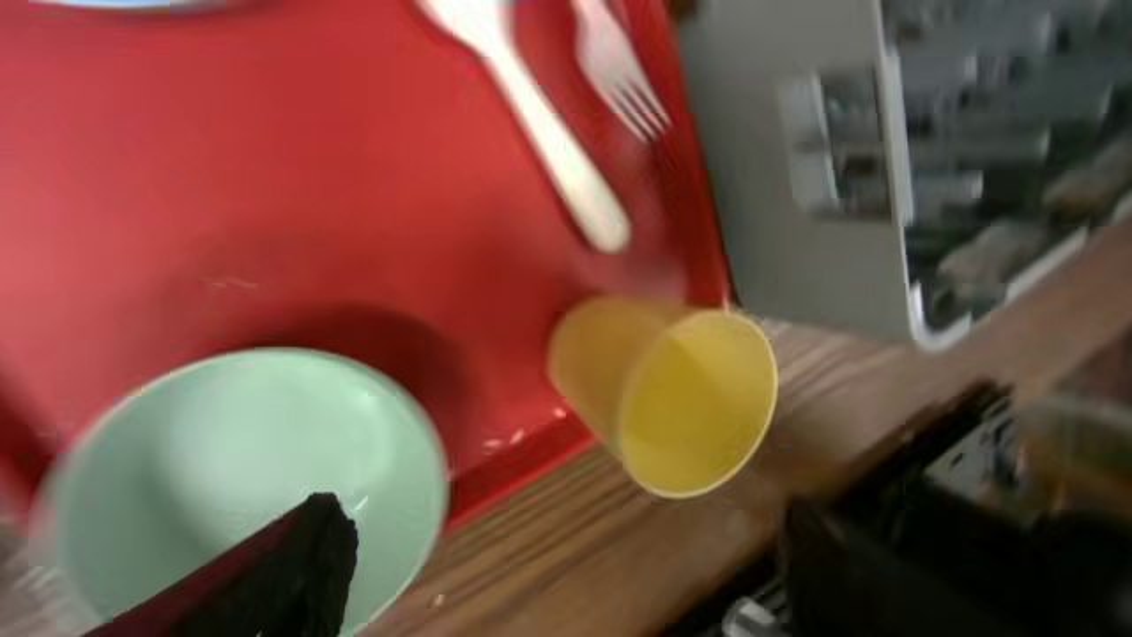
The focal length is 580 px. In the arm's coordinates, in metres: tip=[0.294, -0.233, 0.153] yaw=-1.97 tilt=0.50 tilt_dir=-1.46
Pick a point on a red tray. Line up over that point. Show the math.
Red tray: at (276, 188)
Going straight down, the gripper lands at: (395, 322)
Error right in the picture ≈ -0.040 m
Error up in the picture ≈ 0.054 m
Picture right, in the arm's axes = (cos(yaw), sin(yaw)) = (cos(-1.97), sin(-1.97)) = (-0.389, -0.921)
Picture up, in the arm's axes = (-sin(yaw), cos(yaw)) = (0.921, -0.389)
Move = error right × picture right + error up × picture up = -0.040 × (-0.389, -0.921) + 0.054 × (0.921, -0.389) = (0.065, 0.016) m
New position = tip + move = (0.294, -0.233) + (0.065, 0.016) = (0.359, -0.217) m
Length of the move = √(0.065² + 0.016²) = 0.067 m
Lined up before the move (within 0.02 m)? 0.067 ≥ 0.02, so no
